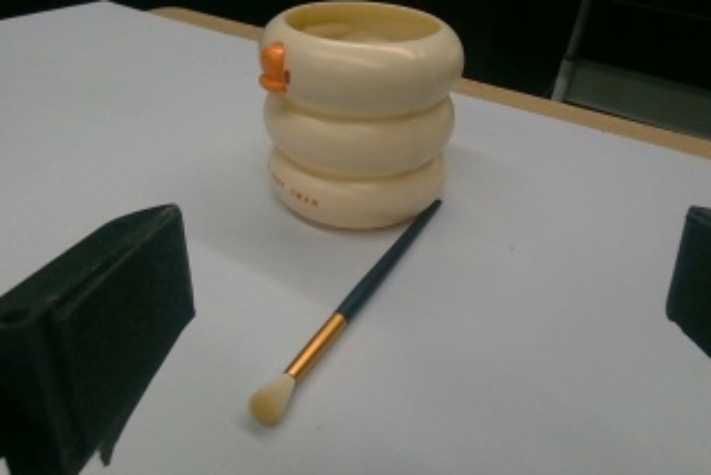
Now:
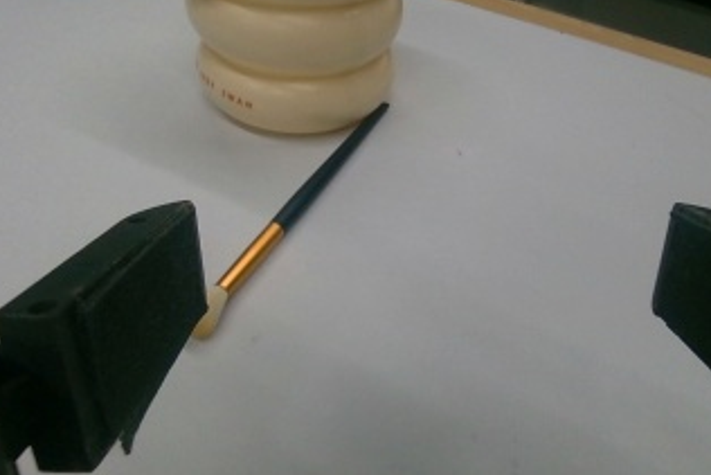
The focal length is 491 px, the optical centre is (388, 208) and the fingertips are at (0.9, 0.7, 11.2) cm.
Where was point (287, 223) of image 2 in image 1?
[349, 313]
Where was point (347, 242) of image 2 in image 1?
[406, 333]
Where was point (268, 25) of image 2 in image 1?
[336, 134]
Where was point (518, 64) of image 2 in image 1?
[562, 161]
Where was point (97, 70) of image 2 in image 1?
[180, 172]
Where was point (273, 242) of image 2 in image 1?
[336, 331]
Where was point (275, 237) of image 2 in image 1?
[338, 327]
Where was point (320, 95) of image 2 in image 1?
[379, 194]
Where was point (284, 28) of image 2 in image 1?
[350, 136]
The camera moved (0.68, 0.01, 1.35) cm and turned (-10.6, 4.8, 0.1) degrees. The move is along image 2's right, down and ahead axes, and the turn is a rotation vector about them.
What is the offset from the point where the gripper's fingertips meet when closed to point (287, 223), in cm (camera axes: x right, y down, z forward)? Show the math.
Same point in image 1: (349, 313)
Lens distortion: small
Without the rotation = (349, 313) rotated by (10.6, -4.8, -0.1) degrees = (309, 221)
Disparity in x = 309 - 287 = 22 px
Pixels from centre = 309 - 388 = -79 px
Depth = (focal length · move right - pixels from centre · move ahead) / disparity = (491 · 0.68 - (-79) · 1.35) / 22 = (333.88 - (-106.65)) / 22 = 440.53 / 22 = 20.0 cm
Right of the camera = (x - centre x) · depth / focal length = (287 - 388) · 20.0 / 491 = -4.1 cm
Down from the camera = (y - centre y) · depth / focal length = (223 - 208) · 20.0 / 491 = 0.6 cm
From the fingertips = (right, down, depth) - fingertips = (-4.1, 0.6, 20.0) - (0.9, 0.7, 11.2) = (-5.0, -0.1, 8.8) cm
Between the fingers? no
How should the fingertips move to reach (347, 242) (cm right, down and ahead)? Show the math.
Same point in image 1: (406, 333)
Lens distortion: small
Without the rotation = (406, 333) rotated by (10.6, -4.8, -0.1) degrees = (365, 240)
Disparity in x = 365 - 347 = 18 px
Pixels from centre = 365 - 388 = -23 px
Depth = (focal length · move right - pixels from centre · move ahead) / disparity = (491 · 0.68 - (-23) · 1.35) / 18 = (333.88 - (-31.05)) / 18 = 364.93 / 18 = 20.3 cm
Right of the camera = (x - centre x) · depth / focal length = (347 - 388) · 20.3 / 491 = -1.7 cm
Down from the camera = (y - centre y) · depth / focal length = (242 - 208) · 20.3 / 491 = 1.4 cm
From the fingertips = (right, down, depth) - fingertips = (-1.7, 1.4, 20.3) - (0.9, 0.7, 11.2) = (-2.6, 0.7, 9.1) cm
Between the fingers? no
